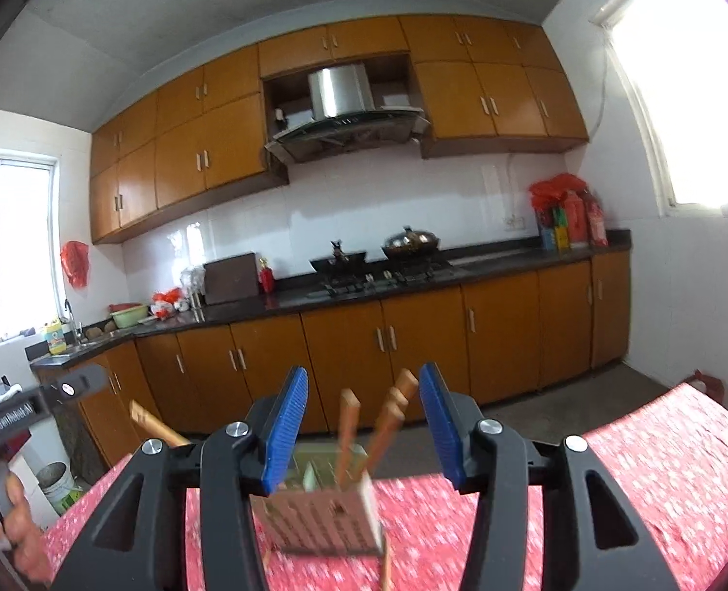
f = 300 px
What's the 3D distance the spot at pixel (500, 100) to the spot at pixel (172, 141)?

About 205.4 centimetres

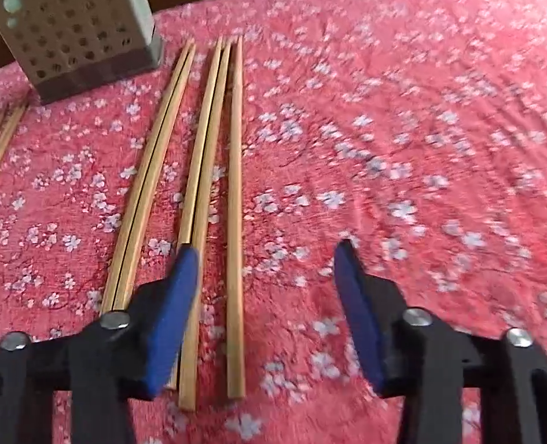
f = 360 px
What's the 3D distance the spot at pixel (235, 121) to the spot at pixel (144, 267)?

About 10.6 centimetres

